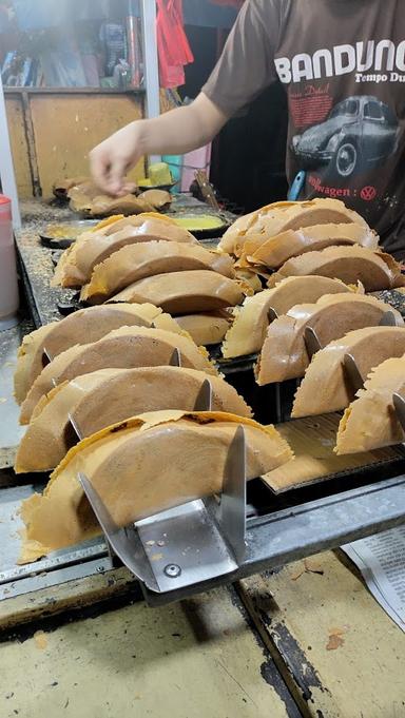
**how long is the folded pancake near 142,472 actually, not in the image
A rough figure will do. Don't use digits.**
eighteen centimetres

